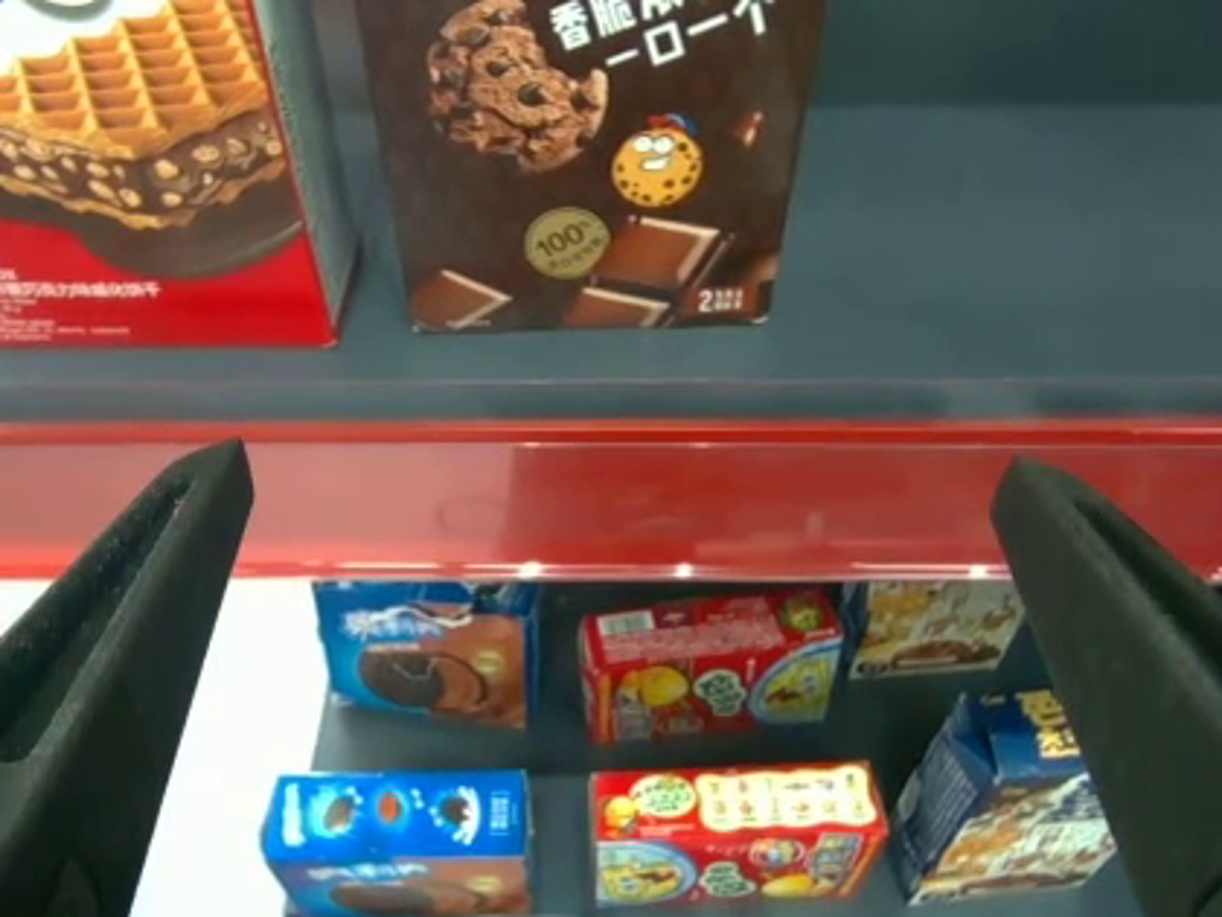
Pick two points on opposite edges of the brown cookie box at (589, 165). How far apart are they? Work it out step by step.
Real size ≈ 8.8 cm
Endpoints: (388, 165), (795, 165)
Apparent size = 795 − 388 = 407 px
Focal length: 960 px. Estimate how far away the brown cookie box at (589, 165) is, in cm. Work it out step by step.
Distance = focal length × real size / apparent size = 960 × 8.8 / 407 = 20.8 cm
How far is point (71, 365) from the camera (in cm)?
23.5
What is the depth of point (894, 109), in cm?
30.4
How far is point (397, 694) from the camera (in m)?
0.597
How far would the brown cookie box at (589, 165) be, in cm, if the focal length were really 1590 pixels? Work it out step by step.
Distance = focal length × real size / apparent size = 1590 × 8.8 / 407 = 34.4 cm
